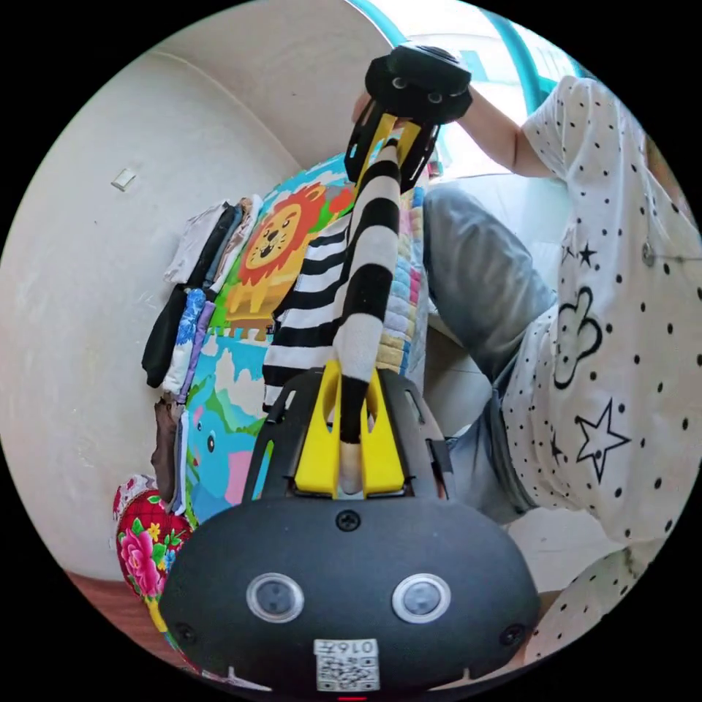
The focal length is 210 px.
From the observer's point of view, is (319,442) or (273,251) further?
(273,251)

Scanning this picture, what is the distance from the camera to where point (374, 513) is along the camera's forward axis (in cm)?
4.7

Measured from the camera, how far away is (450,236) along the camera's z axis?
393 millimetres

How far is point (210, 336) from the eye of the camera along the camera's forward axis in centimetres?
68.5

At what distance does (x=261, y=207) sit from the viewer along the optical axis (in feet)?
2.638

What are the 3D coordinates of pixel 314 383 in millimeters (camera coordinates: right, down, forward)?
(-19, 12, 100)

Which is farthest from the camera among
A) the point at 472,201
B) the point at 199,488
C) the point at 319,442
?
the point at 199,488

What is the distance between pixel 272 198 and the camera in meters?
0.785

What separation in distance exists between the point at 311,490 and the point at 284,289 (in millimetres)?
515

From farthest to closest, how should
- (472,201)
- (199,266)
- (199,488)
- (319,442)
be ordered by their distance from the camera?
1. (199,266)
2. (199,488)
3. (472,201)
4. (319,442)

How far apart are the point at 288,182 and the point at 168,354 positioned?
94.5 centimetres

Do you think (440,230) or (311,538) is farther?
(440,230)

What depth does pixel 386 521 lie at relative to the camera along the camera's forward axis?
4.5cm

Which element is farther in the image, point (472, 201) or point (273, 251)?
point (273, 251)

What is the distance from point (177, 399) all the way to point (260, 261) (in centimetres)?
63.9

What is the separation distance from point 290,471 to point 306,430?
0.018 metres

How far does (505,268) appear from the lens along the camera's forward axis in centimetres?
35.5

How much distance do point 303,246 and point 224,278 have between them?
49.6 centimetres

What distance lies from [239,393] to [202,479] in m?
0.377

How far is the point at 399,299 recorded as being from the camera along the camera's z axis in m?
0.389

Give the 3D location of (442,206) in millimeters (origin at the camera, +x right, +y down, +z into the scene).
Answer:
(211, -358, 381)

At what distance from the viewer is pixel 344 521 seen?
0.048m

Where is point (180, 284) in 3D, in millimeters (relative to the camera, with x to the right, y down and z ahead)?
(-730, -311, 653)
